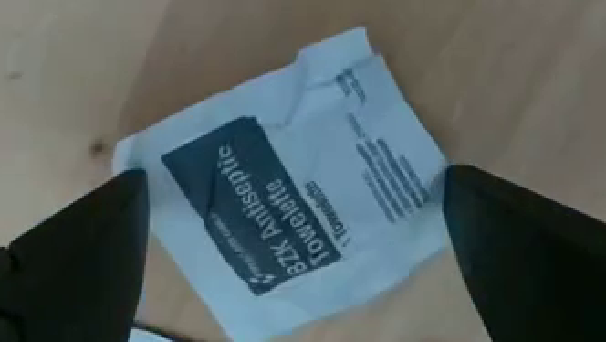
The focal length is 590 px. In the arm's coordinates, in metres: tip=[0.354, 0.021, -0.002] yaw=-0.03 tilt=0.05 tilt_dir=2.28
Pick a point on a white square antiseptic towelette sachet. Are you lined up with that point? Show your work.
White square antiseptic towelette sachet: at (285, 180)
Going straight down, the gripper lands at: (292, 179)
Gap right in the image ≈ -0.001 m
Gap up in the image ≈ 0.000 m
Image right, in the arm's axes = (cos(yaw), sin(yaw)) = (cos(-0.03), sin(-0.03)) = (1.000, -0.030)
Image up, in the arm's axes = (-sin(yaw), cos(yaw)) = (0.030, 1.000)
Move = gap right · image right + gap up · image up = -0.001 · (1.000, -0.030) + 0.000 · (0.030, 1.000) = (-0.001, 0.000) m
Target = tip + move = (0.354, 0.021) + (-0.001, 0.000) = (0.353, 0.021) m
Distance to move = √((-0.001)² + 0.000²) = 0.001 m
Lined up (within 0.02 m)? 0.001 < 0.02, so yes
